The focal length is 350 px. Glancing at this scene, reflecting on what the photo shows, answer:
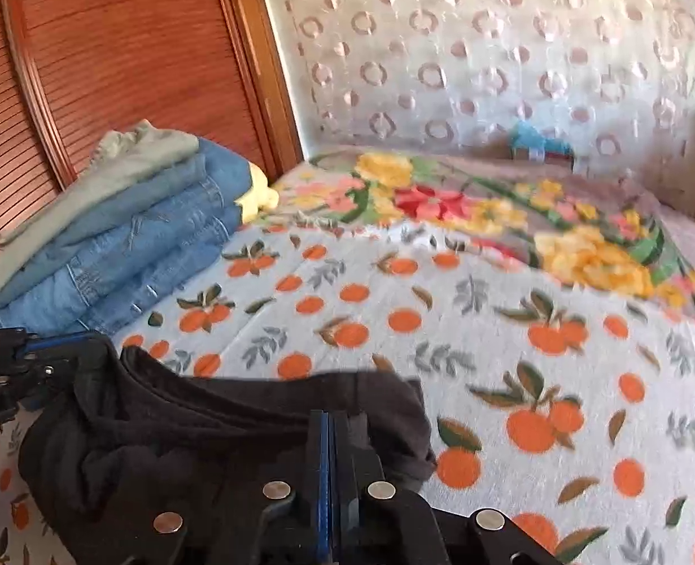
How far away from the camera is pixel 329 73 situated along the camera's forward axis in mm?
1781

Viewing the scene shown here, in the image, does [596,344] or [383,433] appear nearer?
[383,433]

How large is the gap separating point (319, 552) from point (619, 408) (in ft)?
0.563

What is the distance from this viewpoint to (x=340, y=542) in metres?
0.062

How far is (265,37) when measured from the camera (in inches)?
62.00

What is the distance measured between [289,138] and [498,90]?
1184mm

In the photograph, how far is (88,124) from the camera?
59.4 cm

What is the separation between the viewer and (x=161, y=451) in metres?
0.135

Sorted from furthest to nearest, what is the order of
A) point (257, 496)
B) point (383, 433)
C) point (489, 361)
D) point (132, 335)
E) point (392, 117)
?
point (392, 117), point (132, 335), point (489, 361), point (383, 433), point (257, 496)

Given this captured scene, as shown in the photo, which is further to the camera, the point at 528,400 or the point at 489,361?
the point at 489,361

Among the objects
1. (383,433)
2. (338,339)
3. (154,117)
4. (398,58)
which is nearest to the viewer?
(383,433)

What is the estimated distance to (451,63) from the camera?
1.476m

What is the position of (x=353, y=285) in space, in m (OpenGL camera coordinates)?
(0.004, -0.002, -0.248)

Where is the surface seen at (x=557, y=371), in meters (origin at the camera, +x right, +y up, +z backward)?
(0.117, -0.044, -0.164)

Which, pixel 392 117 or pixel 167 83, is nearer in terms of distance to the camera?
pixel 167 83

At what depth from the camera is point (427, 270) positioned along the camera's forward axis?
24.8cm

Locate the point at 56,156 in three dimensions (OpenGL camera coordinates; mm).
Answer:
(-629, 315, -542)

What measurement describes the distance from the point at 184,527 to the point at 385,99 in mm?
2030

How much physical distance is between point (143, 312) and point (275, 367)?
146 mm

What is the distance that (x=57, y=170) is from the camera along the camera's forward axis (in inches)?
21.82

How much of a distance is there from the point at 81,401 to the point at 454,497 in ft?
0.644

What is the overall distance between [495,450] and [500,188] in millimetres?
944

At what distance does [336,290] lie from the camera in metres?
0.246
